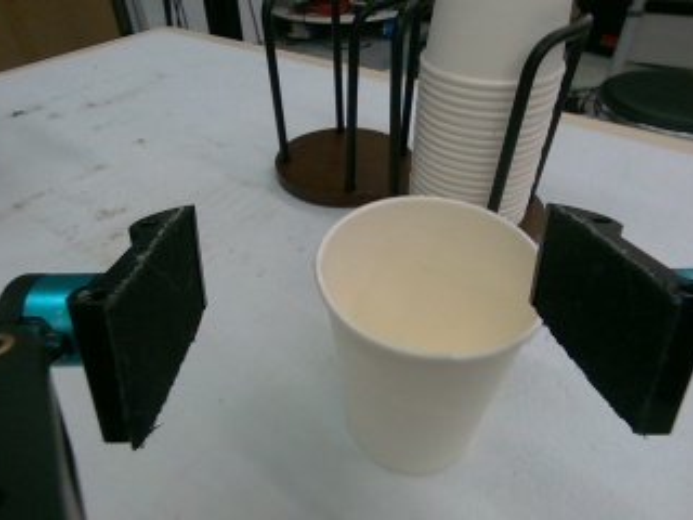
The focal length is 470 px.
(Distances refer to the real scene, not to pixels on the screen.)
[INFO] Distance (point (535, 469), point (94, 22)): 2139 millimetres.
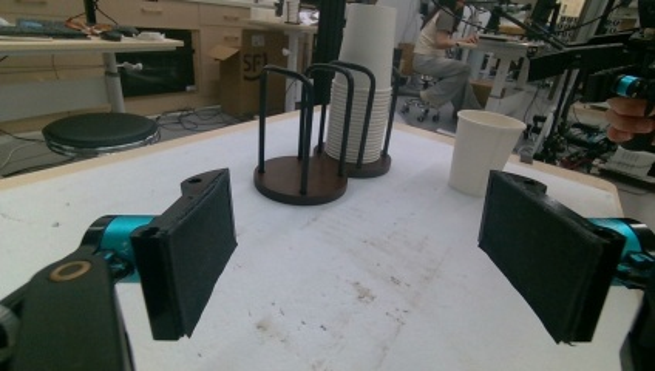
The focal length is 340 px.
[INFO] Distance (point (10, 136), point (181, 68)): 1211 millimetres.
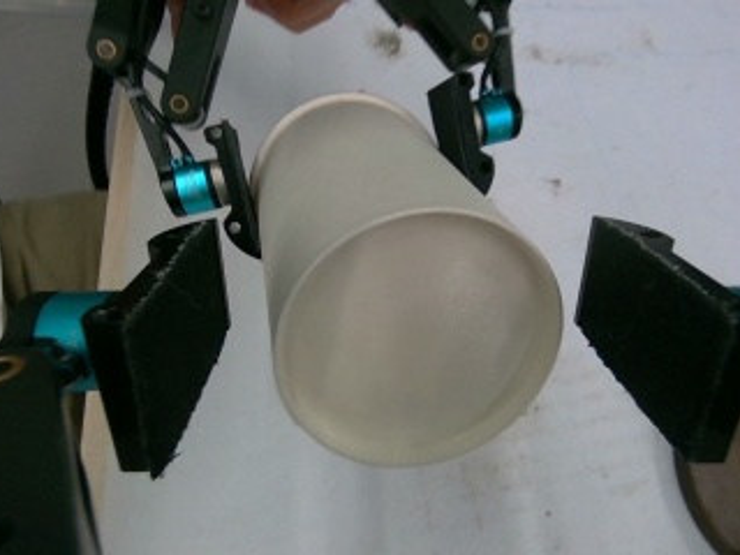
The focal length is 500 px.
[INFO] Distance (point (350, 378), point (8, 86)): 1330 millimetres.
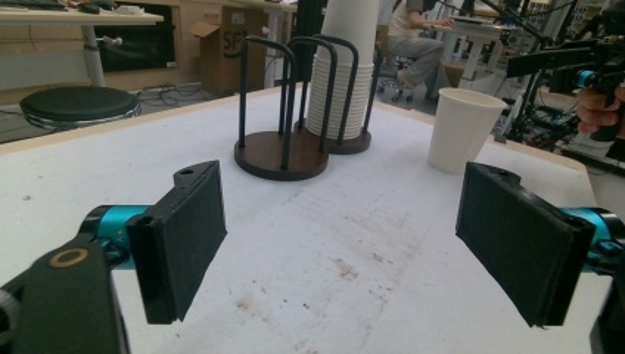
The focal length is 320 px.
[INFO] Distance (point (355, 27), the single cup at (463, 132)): 171 millimetres.
